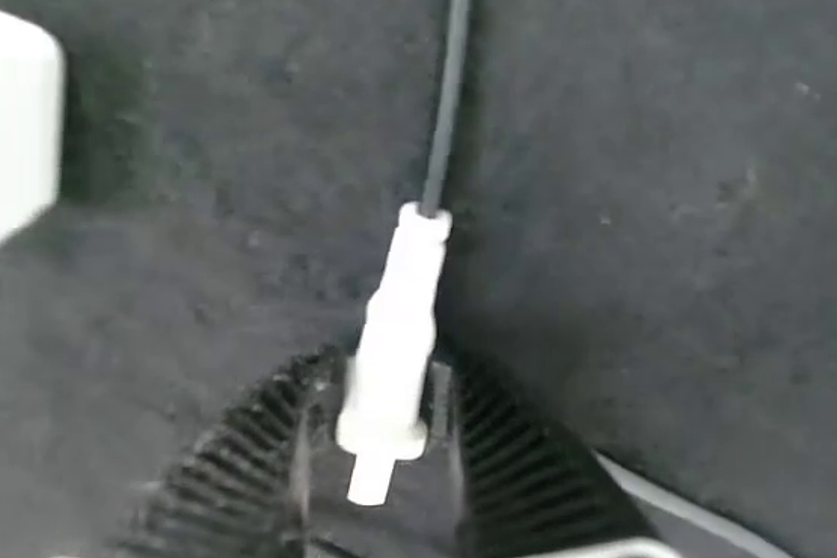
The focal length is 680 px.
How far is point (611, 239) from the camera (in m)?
0.107
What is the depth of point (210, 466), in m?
0.094
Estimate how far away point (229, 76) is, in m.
0.098
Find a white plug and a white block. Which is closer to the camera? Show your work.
White plug: pixel (379, 426), depth: about 11.6 cm
White block: pixel (3, 64), depth: about 9.1 cm
Depths: 9.1 < 11.6
Answer: white block
